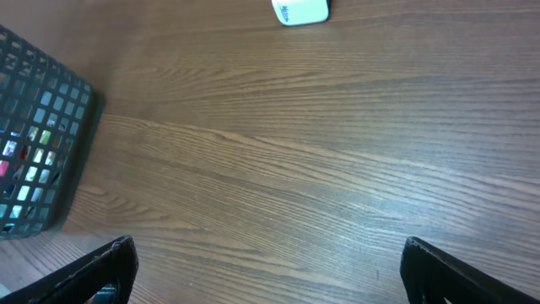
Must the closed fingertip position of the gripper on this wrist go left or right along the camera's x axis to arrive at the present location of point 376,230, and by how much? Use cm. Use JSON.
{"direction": "right", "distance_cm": 13.3}

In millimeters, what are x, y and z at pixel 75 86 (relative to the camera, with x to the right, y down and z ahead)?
(-412, -138, 582)

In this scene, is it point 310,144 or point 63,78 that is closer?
point 310,144

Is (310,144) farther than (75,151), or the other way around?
(75,151)

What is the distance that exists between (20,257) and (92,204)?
24.0cm

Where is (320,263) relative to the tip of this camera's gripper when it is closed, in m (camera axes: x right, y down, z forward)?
(0.067, 0.109, 0.251)

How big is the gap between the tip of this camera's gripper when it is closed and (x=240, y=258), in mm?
324

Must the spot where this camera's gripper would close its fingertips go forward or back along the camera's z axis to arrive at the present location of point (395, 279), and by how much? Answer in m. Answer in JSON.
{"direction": "forward", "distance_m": 0.213}

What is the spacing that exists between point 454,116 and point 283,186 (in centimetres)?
23.6

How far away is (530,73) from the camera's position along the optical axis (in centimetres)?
31.3

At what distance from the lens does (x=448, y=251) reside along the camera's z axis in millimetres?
295

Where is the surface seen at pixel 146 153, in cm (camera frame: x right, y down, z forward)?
(-24.0, 0.5, 54.1)

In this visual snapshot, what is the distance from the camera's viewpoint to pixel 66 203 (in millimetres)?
596

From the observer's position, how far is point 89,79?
28.23 inches

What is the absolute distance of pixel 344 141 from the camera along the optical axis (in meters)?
0.381

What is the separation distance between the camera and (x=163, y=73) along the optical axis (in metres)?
0.594

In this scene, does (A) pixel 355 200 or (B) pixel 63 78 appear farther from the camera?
(B) pixel 63 78

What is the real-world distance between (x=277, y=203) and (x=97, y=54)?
0.681m

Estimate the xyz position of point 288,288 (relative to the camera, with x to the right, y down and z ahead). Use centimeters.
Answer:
(2.7, 17.9, 35.3)

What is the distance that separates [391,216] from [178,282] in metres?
0.330

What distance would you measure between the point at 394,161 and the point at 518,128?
0.132 meters

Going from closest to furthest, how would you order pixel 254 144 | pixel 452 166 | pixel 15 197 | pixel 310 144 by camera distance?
pixel 452 166
pixel 310 144
pixel 254 144
pixel 15 197

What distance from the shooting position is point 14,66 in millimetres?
480

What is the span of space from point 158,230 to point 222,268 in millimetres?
146

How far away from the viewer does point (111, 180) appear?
56.0 centimetres

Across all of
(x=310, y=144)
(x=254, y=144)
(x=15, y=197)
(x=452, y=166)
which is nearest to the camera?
(x=452, y=166)

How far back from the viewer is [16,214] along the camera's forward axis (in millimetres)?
499
